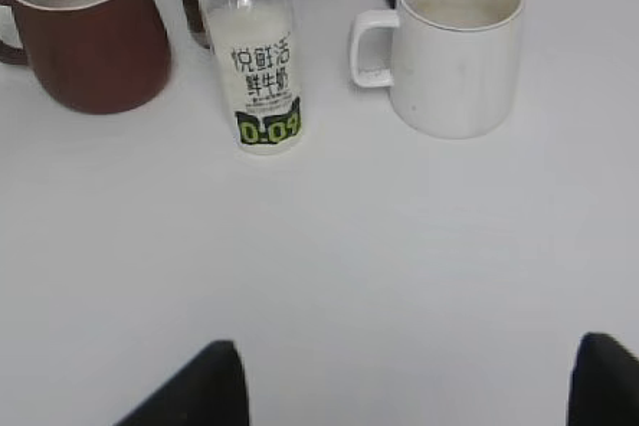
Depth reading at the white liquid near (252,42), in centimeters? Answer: 38.7 cm.
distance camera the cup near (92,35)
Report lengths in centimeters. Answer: 43.2 cm.
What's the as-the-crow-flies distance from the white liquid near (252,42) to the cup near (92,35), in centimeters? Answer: 11.7 cm.
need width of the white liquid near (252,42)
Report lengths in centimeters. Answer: 4.4 cm.
